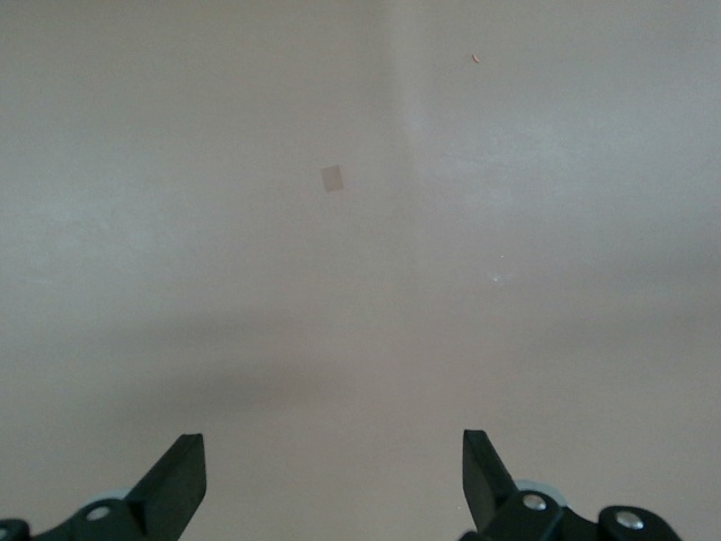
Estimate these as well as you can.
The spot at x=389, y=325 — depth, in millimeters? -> Approximately 569 mm.
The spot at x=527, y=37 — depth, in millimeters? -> Approximately 536 mm.
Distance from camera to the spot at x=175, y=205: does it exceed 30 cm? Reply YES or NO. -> YES
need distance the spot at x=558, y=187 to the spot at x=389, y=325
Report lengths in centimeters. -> ~27.9 cm
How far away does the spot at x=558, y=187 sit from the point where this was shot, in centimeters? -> 55.5 cm, roughly.
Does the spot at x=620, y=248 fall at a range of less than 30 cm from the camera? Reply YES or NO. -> NO
